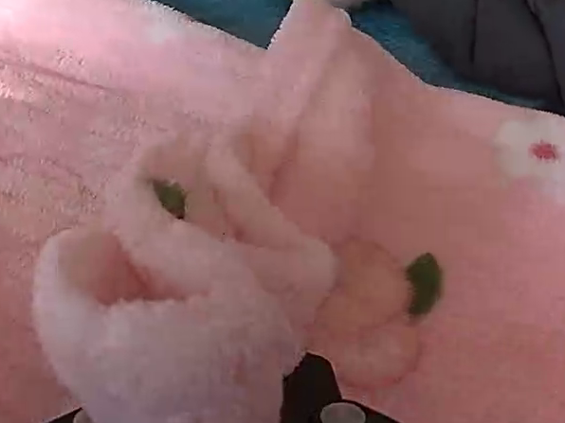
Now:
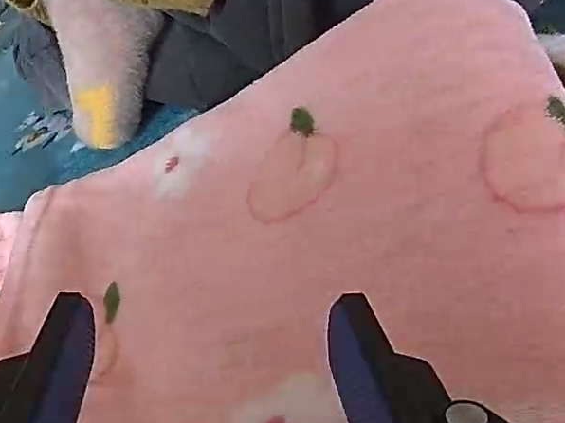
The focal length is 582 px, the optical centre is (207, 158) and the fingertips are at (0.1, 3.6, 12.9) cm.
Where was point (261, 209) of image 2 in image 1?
out of view
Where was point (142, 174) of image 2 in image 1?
[486, 128]
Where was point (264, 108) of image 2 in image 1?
out of view
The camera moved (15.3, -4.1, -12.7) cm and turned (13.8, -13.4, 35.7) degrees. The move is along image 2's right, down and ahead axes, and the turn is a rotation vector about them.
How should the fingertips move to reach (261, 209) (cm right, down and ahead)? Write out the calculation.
Match in image 1: out of view, so can't triangulate
Estimated depth: about 21.3 cm
Right of the camera = (x - centre x) * depth / focal length = (261 - 207) * 21.3 / 582 = 2.0 cm
Down from the camera = (y - centre y) * depth / focal length = (209 - 158) * 21.3 / 582 = 1.9 cm
Offset = (right, down, depth) - fingertips = (2.0, 1.9, 21.3) - (0.1, 3.6, 12.9) = (1.9, -1.7, 8.4) cm
Would the fingertips close on that exact spot? no
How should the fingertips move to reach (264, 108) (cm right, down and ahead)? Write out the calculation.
Match in image 1: out of view, so can't triangulate
Estimated depth: about 24.3 cm
Right of the camera = (x - centre x) * depth / focal length = (264 - 207) * 24.3 / 582 = 2.4 cm
Down from the camera = (y - centre y) * depth / focal length = (108 - 158) * 24.3 / 582 = -2.1 cm
Offset = (right, down, depth) - fingertips = (2.4, -2.1, 24.3) - (0.1, 3.6, 12.9) = (2.3, -5.7, 11.4) cm
Would the fingertips close on that exact spot? no
